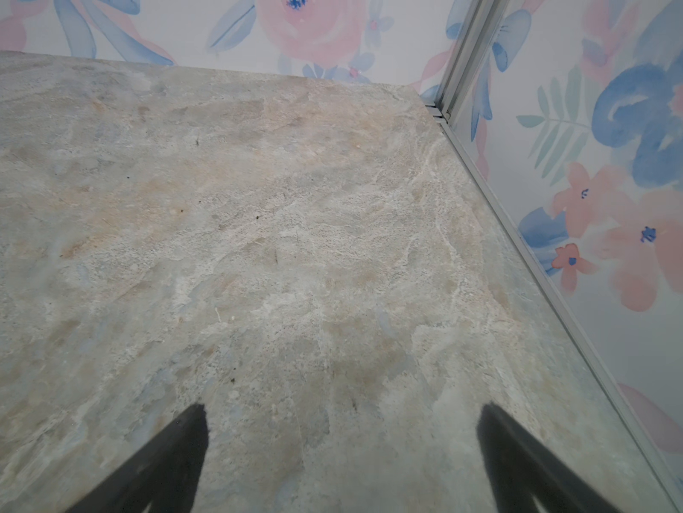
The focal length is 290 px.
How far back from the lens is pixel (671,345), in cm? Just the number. 23.3
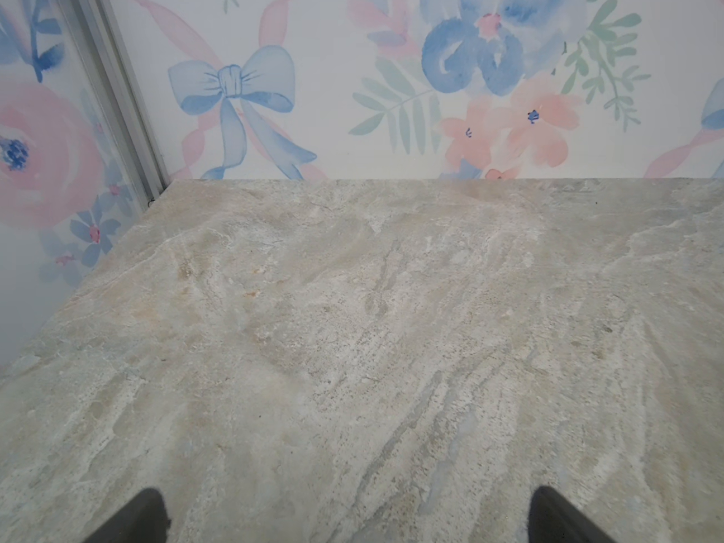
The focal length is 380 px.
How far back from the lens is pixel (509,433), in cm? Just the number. 20.9
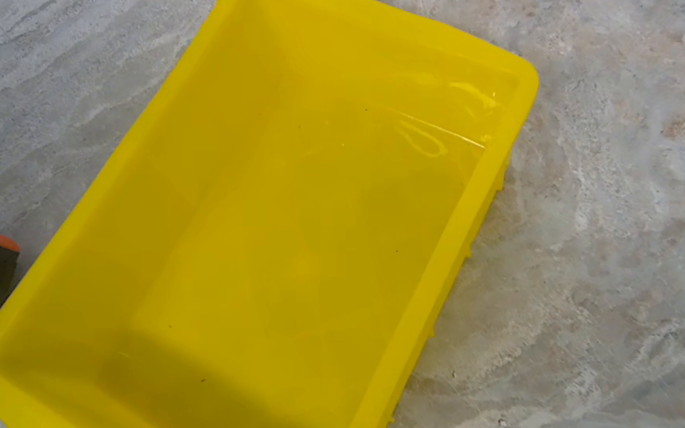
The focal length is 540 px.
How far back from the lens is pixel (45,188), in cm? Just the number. 38.5
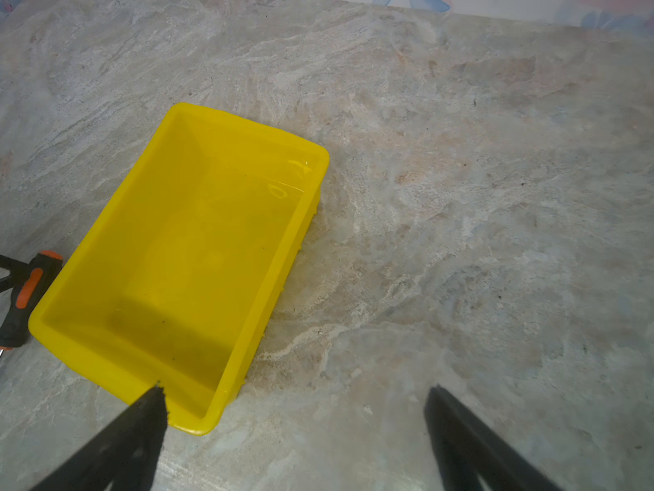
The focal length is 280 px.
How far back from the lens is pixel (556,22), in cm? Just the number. 42.5
